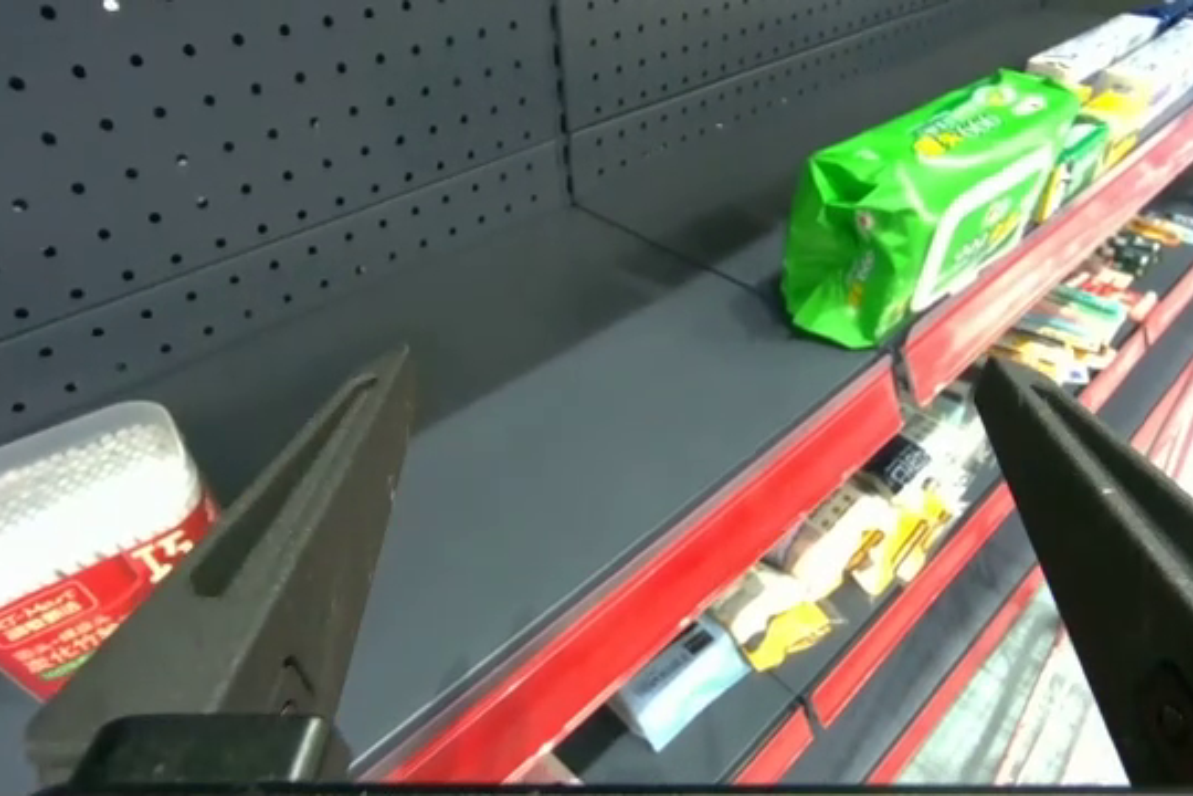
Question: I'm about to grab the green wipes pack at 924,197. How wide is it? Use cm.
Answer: 10.7 centimetres or so.

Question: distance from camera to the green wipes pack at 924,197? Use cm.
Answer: About 37.0 centimetres.

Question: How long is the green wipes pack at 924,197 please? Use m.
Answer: That's around 0.219 metres.

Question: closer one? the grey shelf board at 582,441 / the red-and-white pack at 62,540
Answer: The red-and-white pack is closer.

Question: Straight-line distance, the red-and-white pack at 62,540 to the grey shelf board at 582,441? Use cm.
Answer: About 21.5 centimetres apart.

